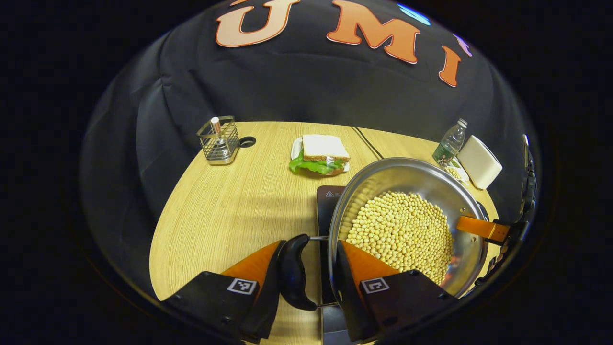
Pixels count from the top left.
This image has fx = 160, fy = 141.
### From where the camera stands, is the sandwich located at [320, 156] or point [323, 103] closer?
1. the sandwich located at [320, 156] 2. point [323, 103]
1.

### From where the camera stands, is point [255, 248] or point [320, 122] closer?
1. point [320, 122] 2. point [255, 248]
2.

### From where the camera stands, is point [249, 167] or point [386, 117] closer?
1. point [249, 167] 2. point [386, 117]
1.

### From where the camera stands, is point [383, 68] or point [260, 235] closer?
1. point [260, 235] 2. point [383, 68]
1.

